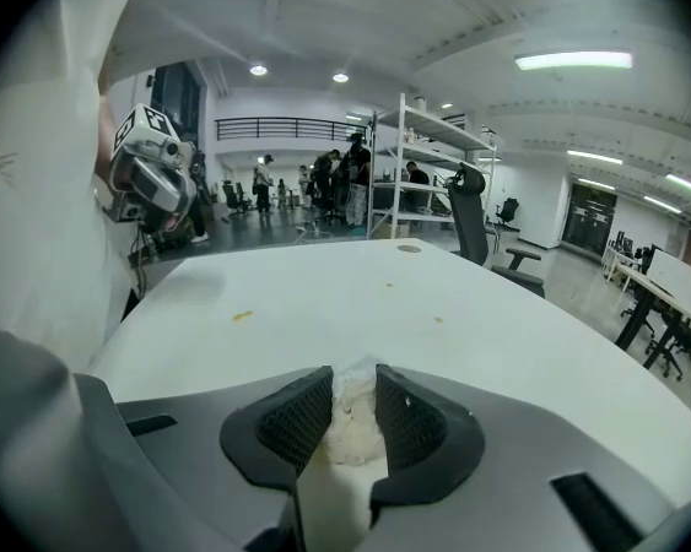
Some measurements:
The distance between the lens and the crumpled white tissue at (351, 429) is 95 millimetres.
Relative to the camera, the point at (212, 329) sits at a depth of 168 millimetres.
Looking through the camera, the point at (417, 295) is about 234 millimetres away.
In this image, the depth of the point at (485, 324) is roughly 173 millimetres.
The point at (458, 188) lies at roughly 845 millimetres from the camera.
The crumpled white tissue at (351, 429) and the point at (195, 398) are 115 millimetres apart.
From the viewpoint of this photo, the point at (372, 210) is 2476 millimetres away.
